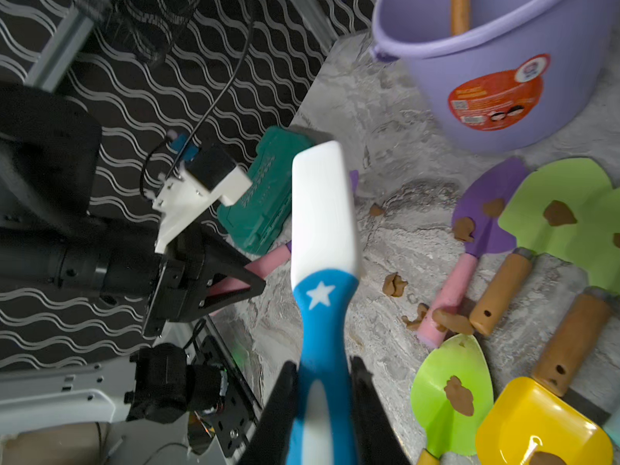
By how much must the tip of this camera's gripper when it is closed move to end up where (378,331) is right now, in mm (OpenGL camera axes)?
(78, -68, -233)

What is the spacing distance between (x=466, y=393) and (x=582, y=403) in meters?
0.083

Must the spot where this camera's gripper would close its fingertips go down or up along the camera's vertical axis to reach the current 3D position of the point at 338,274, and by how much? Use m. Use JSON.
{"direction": "up", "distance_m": 0.032}

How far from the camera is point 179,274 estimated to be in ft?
0.656

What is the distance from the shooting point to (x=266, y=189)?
0.518 metres

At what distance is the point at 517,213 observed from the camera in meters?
0.265

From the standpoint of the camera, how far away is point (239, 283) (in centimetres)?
27.2

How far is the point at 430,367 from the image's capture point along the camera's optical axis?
269 mm

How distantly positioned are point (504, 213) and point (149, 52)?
25.33 inches

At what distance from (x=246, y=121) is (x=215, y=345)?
1.597 feet

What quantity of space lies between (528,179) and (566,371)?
173 millimetres

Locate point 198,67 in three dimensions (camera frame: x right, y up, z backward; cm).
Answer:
(-23.7, 33.1, -56.5)

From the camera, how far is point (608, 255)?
213 mm

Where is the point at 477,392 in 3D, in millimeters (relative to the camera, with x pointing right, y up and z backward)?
(159, -141, -239)

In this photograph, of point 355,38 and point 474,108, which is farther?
point 355,38

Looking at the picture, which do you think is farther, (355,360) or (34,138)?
(34,138)

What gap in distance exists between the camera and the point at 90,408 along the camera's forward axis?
33.1 cm

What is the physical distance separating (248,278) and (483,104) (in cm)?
27.9

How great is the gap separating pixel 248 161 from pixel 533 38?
0.610 m

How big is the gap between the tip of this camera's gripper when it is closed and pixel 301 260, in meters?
0.049

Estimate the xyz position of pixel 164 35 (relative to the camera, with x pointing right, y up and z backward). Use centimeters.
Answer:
(-28.2, 35.7, -51.3)

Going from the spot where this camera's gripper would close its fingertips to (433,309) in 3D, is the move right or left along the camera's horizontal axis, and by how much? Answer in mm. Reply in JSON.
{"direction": "right", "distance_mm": 120}

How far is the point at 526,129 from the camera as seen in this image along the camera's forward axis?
0.264 metres

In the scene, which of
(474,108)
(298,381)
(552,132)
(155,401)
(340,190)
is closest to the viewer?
(298,381)

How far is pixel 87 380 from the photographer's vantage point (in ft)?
1.120

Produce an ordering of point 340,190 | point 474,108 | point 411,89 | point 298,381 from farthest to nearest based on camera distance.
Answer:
point 411,89
point 474,108
point 340,190
point 298,381

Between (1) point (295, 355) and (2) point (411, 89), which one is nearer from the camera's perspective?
(1) point (295, 355)
